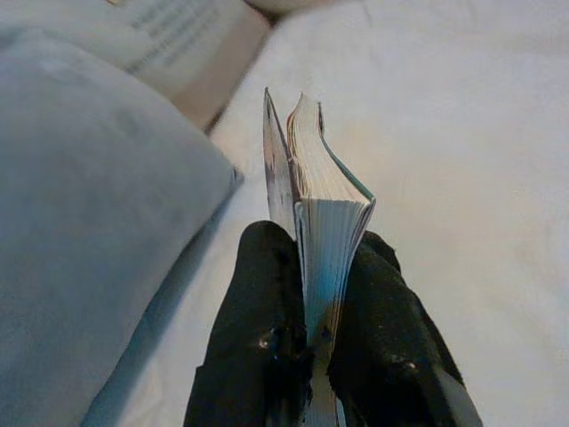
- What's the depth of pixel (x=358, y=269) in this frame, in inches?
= 2.6
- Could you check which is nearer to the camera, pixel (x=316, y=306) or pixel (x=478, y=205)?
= pixel (x=316, y=306)
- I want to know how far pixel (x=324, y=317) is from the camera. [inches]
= 2.7
